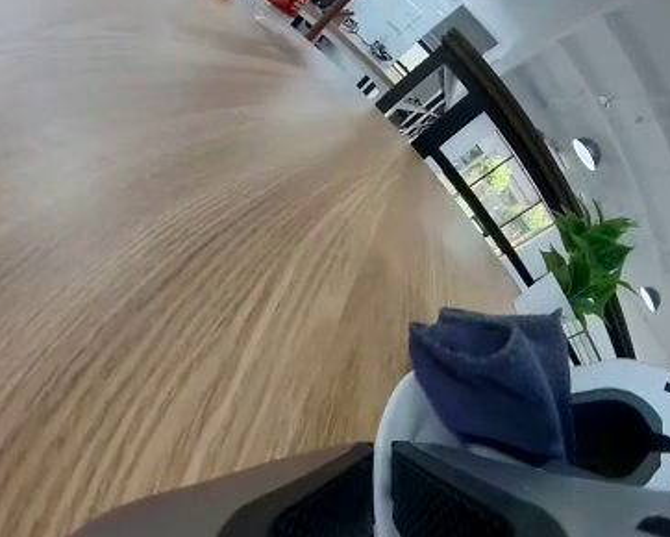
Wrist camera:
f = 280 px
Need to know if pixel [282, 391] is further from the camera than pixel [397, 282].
no
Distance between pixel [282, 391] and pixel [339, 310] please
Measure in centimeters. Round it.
6
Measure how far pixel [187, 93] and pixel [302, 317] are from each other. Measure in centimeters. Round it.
16
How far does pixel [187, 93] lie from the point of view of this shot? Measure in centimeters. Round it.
16
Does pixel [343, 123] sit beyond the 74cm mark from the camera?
no
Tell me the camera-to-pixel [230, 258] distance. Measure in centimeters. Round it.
12
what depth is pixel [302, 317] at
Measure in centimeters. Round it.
12
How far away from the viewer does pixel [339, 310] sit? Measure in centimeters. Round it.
14
